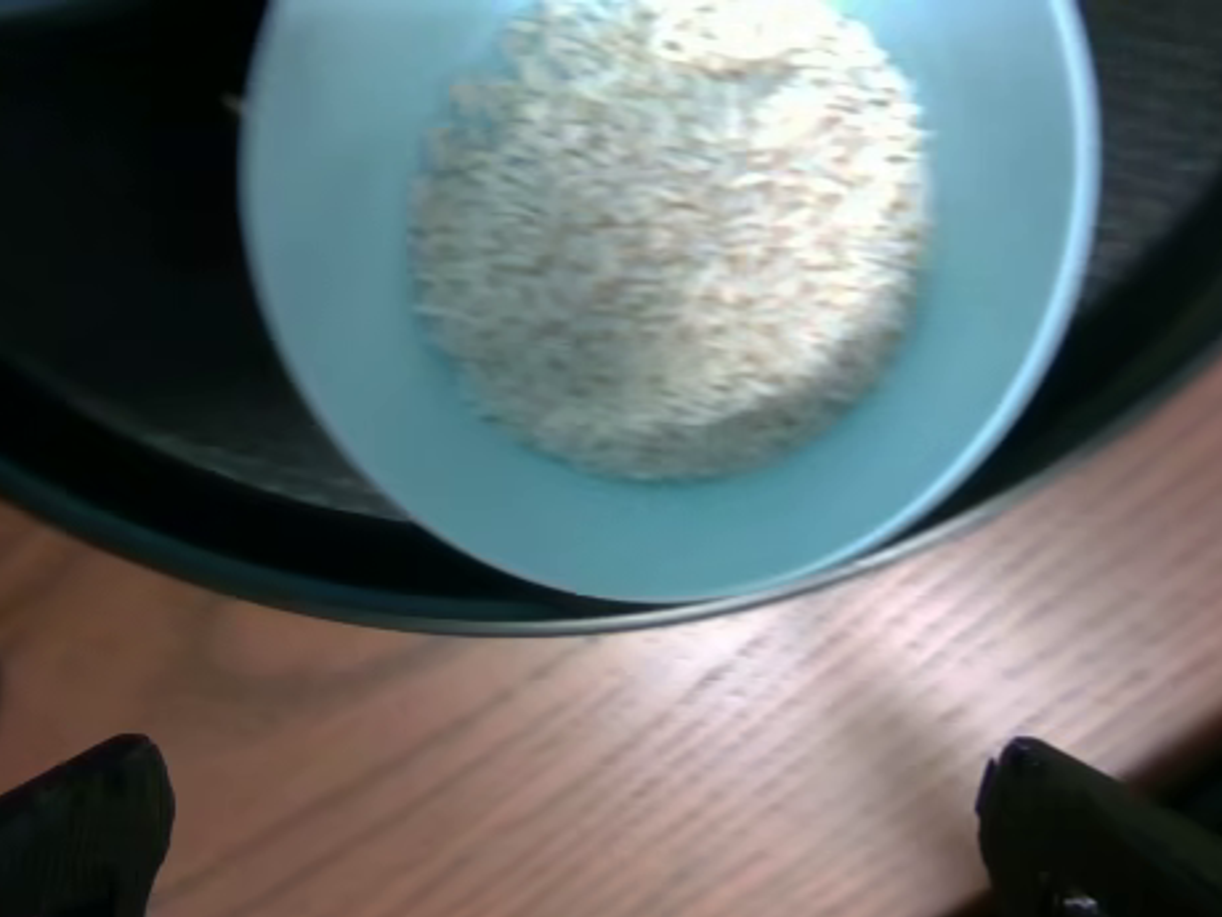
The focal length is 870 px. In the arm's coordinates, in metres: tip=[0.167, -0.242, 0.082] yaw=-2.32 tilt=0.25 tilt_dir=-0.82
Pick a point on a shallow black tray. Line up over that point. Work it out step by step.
Shallow black tray: at (88, 384)
Going straight down, the gripper lands at: (572, 576)
Error right in the picture ≈ -0.096 m
Error up in the picture ≈ 0.035 m
Picture right, in the arm's axes = (cos(yaw), sin(yaw)) = (cos(-2.32), sin(-2.32)) = (-0.681, -0.732)
Picture up, in the arm's axes = (-sin(yaw), cos(yaw)) = (0.732, -0.681)
Move = error right · picture right + error up · picture up = -0.096 · (-0.681, -0.732) + 0.035 · (0.732, -0.681) = (0.091, 0.046) m
Goal = tip + move = (0.167, -0.242) + (0.091, 0.046) = (0.258, -0.196) m
Length of the move = √(0.091² + 0.046²) = 0.102 m
Lined up to begin with (within 0.02 m)? 0.102 ≥ 0.02, so no
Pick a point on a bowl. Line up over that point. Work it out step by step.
Bowl: at (649, 543)
Going straight down, the gripper lands at: (572, 576)
Error right in the picture ≈ 0.014 m
Error up in the picture ≈ 0.012 m
Picture right, in the arm's axes = (cos(yaw), sin(yaw)) = (cos(-2.32), sin(-2.32)) = (-0.681, -0.732)
Picture up, in the arm's axes = (-sin(yaw), cos(yaw)) = (0.732, -0.681)
Move = error right · picture right + error up · picture up = 0.014 · (-0.681, -0.732) + 0.012 · (0.732, -0.681) = (-0.001, -0.018) m
Goal = tip + move = (0.167, -0.242) + (-0.001, -0.018) = (0.166, -0.260) m
Length of the move = √((-0.001)² + (-0.018)²) = 0.018 m
Lined up to begin with (within 0.02 m)? 0.018 < 0.02, so yes
